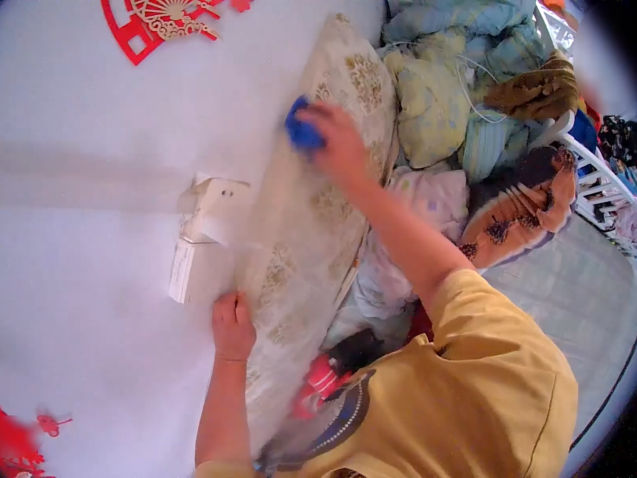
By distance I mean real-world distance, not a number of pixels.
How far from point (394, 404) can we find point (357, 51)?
0.60 meters

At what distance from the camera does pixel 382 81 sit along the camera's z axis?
515mm

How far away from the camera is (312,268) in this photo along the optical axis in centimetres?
55.1

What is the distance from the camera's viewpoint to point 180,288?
0.28 meters

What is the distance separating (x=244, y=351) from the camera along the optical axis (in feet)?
1.36

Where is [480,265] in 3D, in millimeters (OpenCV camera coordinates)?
(451, 72, 568)

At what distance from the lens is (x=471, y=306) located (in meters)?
0.23

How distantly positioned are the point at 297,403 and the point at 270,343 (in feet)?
1.72

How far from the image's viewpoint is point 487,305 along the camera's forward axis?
221 mm

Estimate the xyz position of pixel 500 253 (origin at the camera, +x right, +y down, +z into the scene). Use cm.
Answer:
(50.8, 4.0, 54.1)

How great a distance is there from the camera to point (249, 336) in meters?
0.42

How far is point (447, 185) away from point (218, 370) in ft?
2.65

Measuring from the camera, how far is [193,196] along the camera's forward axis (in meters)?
0.26

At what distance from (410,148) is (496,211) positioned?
0.34 metres

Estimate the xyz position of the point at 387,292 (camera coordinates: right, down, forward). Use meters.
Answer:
(0.256, 0.196, 0.861)

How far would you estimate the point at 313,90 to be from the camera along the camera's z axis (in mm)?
377
